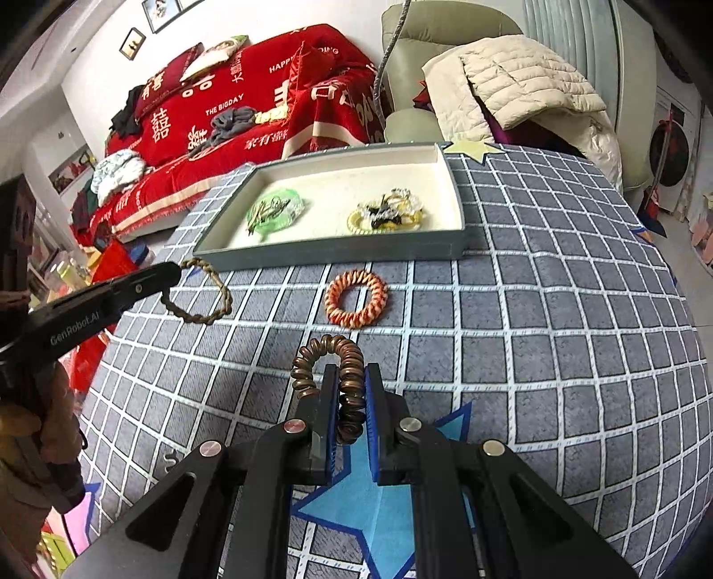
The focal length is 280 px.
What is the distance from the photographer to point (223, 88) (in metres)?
1.161

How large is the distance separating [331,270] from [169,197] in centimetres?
140.8

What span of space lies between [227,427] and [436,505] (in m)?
0.185

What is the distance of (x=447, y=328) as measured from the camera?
19.4 centimetres

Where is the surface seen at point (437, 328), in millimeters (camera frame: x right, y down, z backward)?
(66, 18, -197)

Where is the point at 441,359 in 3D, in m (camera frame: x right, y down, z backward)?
(0.065, 0.039, -0.181)

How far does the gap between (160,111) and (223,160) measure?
46.00 inches

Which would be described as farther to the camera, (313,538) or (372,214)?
(372,214)

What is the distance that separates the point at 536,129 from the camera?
17.58 inches

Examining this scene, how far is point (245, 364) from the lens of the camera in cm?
21.4

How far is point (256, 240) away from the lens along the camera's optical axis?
0.313 metres

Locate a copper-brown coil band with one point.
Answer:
(343, 356)

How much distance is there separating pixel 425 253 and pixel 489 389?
0.413ft

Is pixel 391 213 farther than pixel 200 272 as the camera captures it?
No

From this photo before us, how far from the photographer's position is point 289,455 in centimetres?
6.5

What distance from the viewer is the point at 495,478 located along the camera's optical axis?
0.161 feet

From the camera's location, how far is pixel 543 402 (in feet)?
0.467

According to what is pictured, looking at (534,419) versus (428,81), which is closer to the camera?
(534,419)
